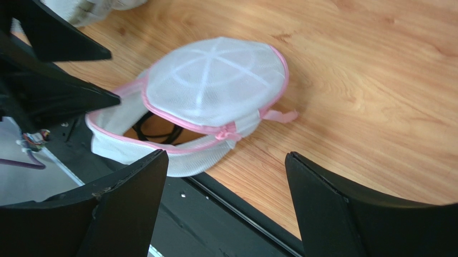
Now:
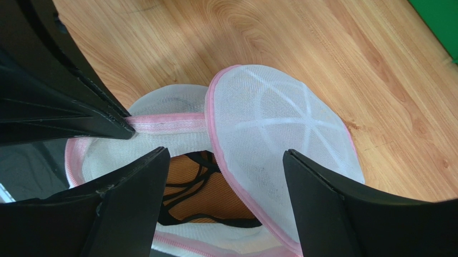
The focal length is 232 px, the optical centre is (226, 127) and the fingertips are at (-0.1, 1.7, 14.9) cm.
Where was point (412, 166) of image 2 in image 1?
[356, 39]
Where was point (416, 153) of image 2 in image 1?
[354, 26]
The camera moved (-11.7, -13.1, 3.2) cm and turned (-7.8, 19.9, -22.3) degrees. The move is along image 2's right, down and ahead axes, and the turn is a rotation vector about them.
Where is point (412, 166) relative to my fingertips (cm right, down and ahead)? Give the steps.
Match in image 1: (356, 39)
Lens distortion: small
Without the rotation = (356, 39) rotated by (7.8, -19.9, 22.3) degrees = (295, 54)
Parallax in x = 295 - 412 = -117 px
Pixels from centre = 295 - 226 = 69 px
Depth = (focal length * move right - pixels from centre * move ahead) / parallax = (232 * (-11.7) - 69 * 3.2) / (-117) = (-2714.4 - 220.8) / (-117) = -2935.2 / (-117) = 25.1 cm
Right of the camera ≈ 20.5 cm
Down from the camera ≈ 4.2 cm
Offset = (right, down, depth) - fingertips = (20.5, 4.2, 25.1) - (-0.1, 1.7, 14.9) = (20.6, 2.5, 10.2) cm
Between the fingers? no
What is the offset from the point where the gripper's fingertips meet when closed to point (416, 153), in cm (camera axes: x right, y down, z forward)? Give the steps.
Match in image 1: (354, 26)
Lens distortion: small
Without the rotation = (354, 26) rotated by (7.8, -19.9, 22.3) degrees = (299, 42)
Parallax in x = 299 - 416 = -117 px
Pixels from centre = 299 - 226 = 73 px
Depth = (focal length * move right - pixels from centre * move ahead) / parallax = (232 * (-11.7) - 73 * 3.2) / (-117) = (-2714.4 - 233.6) / (-117) = -2948 / (-117) = 25.2 cm
Right of the camera ≈ 21.0 cm
Down from the camera ≈ 2.9 cm
Offset = (right, down, depth) - fingertips = (21.0, 2.9, 25.2) - (-0.1, 1.7, 14.9) = (21.1, 1.2, 10.3) cm
Between the fingers? no
